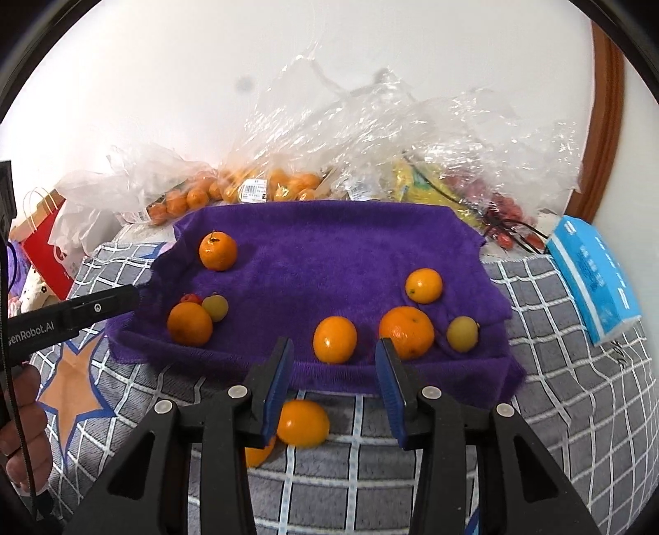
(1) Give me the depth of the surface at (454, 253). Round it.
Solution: approximately 0.24m
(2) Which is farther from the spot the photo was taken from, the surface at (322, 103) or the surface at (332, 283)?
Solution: the surface at (322, 103)
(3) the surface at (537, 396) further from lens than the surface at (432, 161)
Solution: nope
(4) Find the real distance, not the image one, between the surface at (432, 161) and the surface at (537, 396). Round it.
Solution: approximately 0.29m
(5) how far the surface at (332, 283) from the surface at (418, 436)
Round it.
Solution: approximately 0.19m
